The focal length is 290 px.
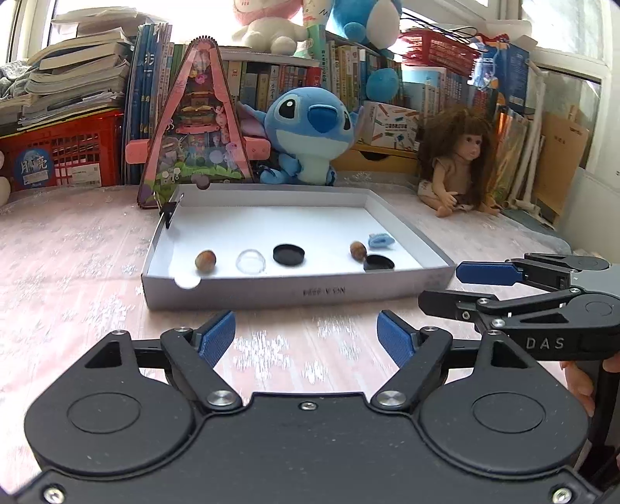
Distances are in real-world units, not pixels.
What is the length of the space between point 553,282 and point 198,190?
430 mm

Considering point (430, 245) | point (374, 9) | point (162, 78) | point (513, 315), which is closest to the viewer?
point (513, 315)

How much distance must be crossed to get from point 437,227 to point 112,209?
517 millimetres

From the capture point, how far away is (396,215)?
397 mm

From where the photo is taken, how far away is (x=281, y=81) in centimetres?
49.0

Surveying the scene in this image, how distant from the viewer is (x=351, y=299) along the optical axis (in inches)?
10.03

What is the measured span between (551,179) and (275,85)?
82.3 cm

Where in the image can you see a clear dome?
(251, 262)

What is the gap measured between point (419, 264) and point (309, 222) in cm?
15.7

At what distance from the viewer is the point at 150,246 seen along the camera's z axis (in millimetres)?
229

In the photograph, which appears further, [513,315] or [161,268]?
[161,268]

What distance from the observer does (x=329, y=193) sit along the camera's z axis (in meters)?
0.45

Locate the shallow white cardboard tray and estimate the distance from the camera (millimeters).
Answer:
(248, 297), 223 millimeters

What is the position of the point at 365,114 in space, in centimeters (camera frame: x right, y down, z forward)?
(12.5, -28.1, 57.6)

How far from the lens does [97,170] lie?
393 millimetres

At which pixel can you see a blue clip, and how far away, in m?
[382, 241], 0.360 m

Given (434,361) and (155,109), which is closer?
(434,361)

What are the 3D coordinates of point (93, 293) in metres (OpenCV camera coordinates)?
(-0.194, 0.044, 0.207)

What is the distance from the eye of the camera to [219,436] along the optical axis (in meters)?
0.05

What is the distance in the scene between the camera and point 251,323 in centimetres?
21.9
